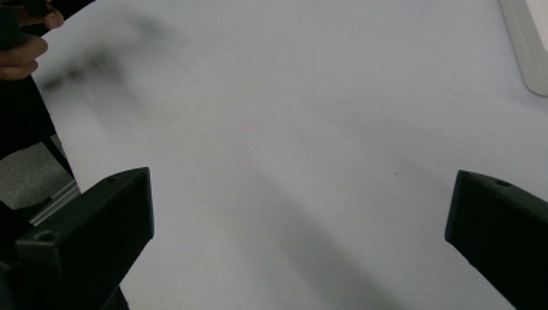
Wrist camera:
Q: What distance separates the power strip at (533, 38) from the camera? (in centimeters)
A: I'd say 17.0 cm.
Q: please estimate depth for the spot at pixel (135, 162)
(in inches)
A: Somewhere near 9.7 in.
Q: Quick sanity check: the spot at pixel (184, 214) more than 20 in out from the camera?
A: nope
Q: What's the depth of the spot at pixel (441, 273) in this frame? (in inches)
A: About 5.7 in.
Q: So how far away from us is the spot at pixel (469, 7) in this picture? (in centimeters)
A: About 22.4 cm.
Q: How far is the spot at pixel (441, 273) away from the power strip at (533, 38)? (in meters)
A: Around 0.137 m.
